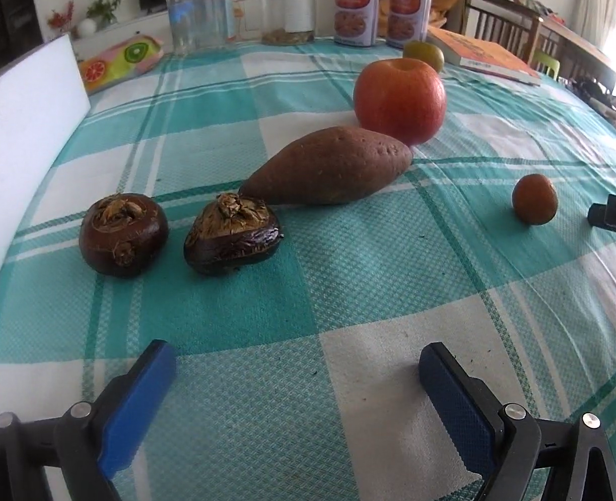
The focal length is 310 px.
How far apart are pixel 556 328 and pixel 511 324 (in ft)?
0.106

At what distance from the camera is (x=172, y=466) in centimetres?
8.2

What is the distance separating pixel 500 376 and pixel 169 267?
156mm

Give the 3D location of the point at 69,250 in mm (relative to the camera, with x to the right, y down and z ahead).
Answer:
(-136, -1, 140)

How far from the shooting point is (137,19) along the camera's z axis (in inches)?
67.54

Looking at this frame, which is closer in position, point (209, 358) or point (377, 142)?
point (209, 358)

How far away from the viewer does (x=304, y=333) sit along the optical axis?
118 mm

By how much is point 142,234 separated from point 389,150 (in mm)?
125

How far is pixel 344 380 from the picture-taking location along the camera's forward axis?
0.350ft

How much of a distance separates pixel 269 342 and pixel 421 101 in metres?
0.167

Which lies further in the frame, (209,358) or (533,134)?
(533,134)

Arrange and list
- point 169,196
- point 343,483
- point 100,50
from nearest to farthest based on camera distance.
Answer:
point 343,483
point 169,196
point 100,50

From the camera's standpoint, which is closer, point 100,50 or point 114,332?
point 114,332

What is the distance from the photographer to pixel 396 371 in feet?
0.356

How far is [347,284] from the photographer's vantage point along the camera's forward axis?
0.433ft

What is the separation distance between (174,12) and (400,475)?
0.493m

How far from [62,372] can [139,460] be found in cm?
5.5

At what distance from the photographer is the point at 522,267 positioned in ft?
0.463

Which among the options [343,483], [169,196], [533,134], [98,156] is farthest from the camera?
[533,134]

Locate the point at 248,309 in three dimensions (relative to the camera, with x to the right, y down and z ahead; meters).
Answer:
(-0.024, 0.024, 0.124)

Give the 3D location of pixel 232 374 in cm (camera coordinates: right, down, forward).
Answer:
(-2.8, 4.6, 10.7)

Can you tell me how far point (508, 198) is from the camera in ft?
0.581

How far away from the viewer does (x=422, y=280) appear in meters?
0.135
